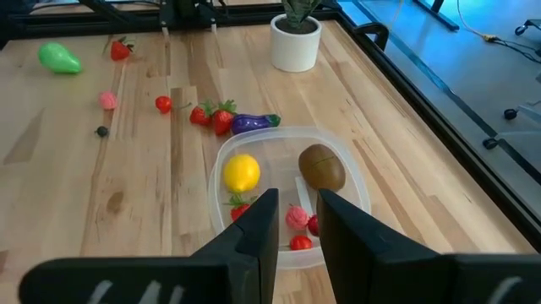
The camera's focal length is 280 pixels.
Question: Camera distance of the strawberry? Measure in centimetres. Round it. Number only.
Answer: 52

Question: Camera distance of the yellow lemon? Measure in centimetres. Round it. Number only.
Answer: 33

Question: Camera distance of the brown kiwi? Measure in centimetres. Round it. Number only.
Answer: 33

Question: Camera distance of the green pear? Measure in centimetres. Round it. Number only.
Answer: 47

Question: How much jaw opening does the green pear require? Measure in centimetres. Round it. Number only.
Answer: 5

